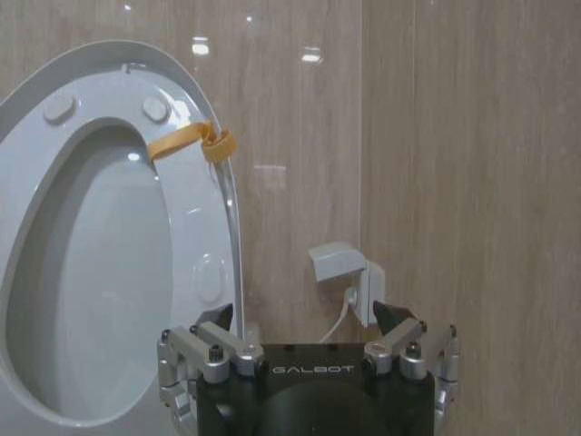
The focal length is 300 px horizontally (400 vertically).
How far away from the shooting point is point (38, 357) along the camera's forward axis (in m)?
0.374

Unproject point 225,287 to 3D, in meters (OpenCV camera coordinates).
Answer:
(-0.086, 0.063, 0.373)

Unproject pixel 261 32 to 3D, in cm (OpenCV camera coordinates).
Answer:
(-7.4, -33.0, 68.2)

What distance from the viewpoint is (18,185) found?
38.2 cm

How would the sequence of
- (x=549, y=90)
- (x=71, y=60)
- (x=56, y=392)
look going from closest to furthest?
1. (x=549, y=90)
2. (x=56, y=392)
3. (x=71, y=60)

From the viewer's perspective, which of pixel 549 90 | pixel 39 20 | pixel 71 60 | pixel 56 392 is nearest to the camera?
pixel 549 90

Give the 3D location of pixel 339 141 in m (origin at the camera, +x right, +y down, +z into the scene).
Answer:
(0.109, -0.142, 0.693)

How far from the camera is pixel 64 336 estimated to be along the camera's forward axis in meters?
0.401

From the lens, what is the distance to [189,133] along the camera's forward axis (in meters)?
0.411

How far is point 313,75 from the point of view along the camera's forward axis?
2.257ft

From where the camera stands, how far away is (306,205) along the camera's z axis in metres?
0.703

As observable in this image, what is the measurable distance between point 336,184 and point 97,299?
1.642ft

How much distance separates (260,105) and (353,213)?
29.5cm

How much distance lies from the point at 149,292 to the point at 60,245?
0.425 ft

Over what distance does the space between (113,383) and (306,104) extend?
54.7 cm

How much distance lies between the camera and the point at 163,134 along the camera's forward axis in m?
0.412

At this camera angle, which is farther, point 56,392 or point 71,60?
point 71,60

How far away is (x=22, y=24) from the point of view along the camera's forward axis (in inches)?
25.01

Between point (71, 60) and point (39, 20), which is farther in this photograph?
point (39, 20)

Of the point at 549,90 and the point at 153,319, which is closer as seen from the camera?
the point at 549,90

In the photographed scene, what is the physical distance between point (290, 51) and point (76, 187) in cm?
48.3

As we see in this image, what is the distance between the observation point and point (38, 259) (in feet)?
1.268

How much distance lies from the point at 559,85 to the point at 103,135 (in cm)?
57.1
